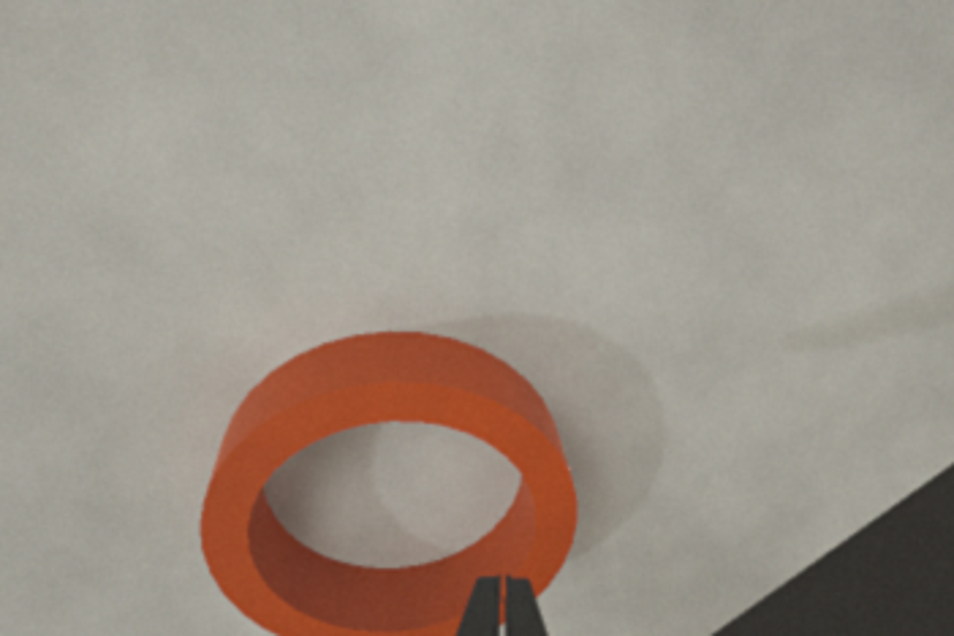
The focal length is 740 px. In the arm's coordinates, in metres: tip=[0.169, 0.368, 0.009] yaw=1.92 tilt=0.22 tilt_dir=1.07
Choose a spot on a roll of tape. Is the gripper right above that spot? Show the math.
Roll of tape: at (376, 392)
Going straight down, the gripper lands at: (471, 390)
Gap right in the image ≈ -0.024 m
Gap up in the image ≈ 0.018 m
Image right, in the arm's axes = (cos(yaw), sin(yaw)) = (cos(1.92), sin(1.92)) = (-0.342, 0.940)
Image up, in the arm's axes = (-sin(yaw), cos(yaw)) = (-0.940, -0.342)
Move = gap right × image right + gap up × image up = -0.024 × (-0.342, 0.940) + 0.018 × (-0.940, -0.342) = (-0.009, -0.029) m
Target = tip + move = (0.169, 0.368) + (-0.009, -0.029) = (0.160, 0.339) m
Distance to move = √((-0.009)² + (-0.029)²) = 0.030 m
Lined up (within 0.02 m)? 0.030 ≥ 0.02, so no
